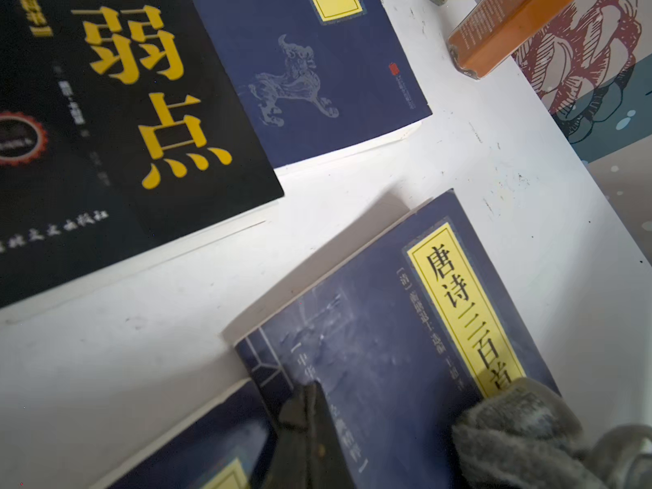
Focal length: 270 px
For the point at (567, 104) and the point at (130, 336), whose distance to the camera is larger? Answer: the point at (567, 104)
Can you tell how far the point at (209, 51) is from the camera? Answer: about 0.109 m
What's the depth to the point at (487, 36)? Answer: about 0.265 m
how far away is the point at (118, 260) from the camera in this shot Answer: about 0.075 m
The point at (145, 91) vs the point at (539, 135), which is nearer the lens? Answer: the point at (145, 91)
